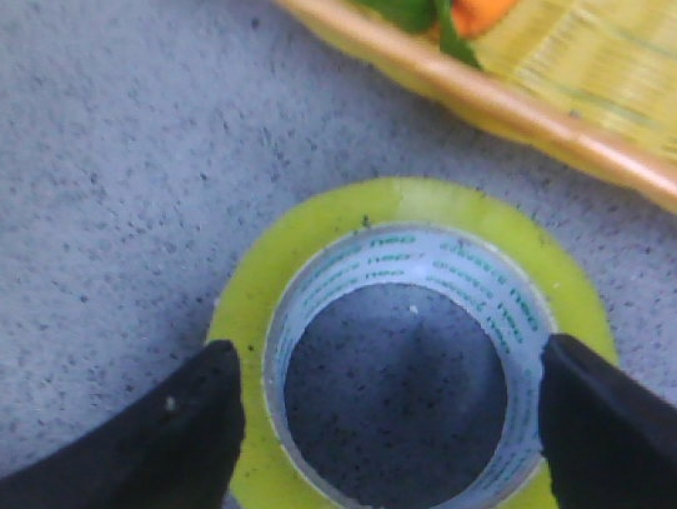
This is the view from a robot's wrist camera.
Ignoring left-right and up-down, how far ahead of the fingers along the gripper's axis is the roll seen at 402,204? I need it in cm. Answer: 6.7 cm.
